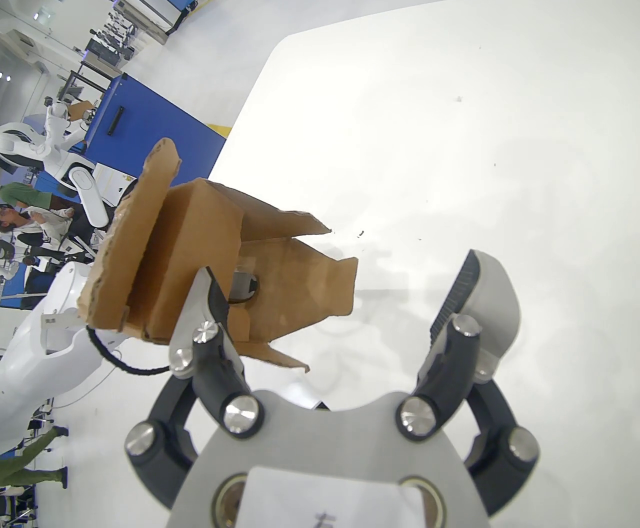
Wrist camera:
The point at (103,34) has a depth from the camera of 384 cm.
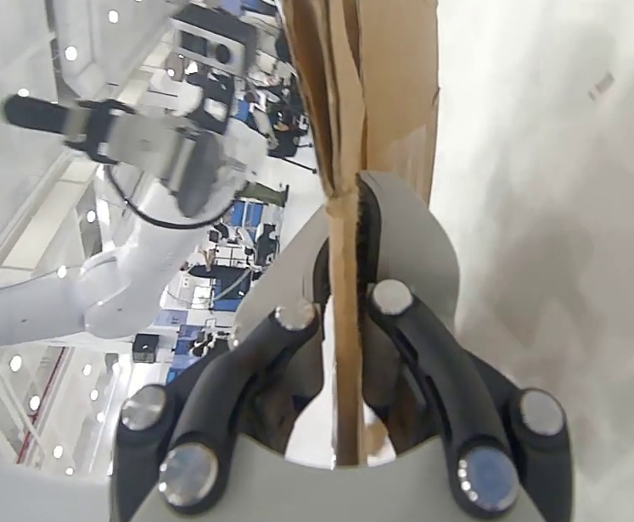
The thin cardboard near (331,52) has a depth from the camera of 9 cm.
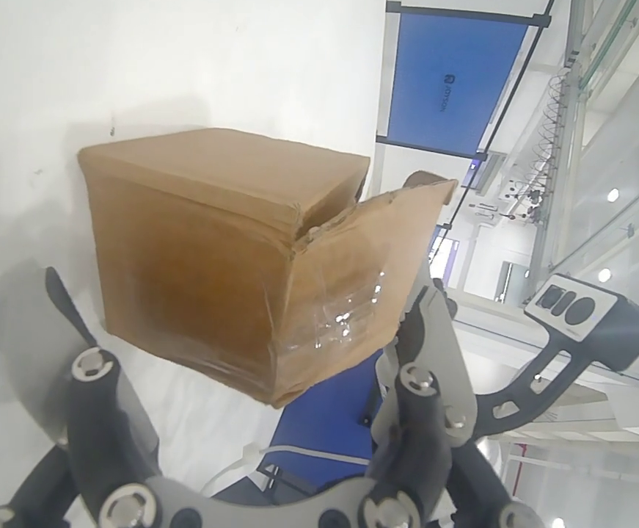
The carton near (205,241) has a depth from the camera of 10 cm.
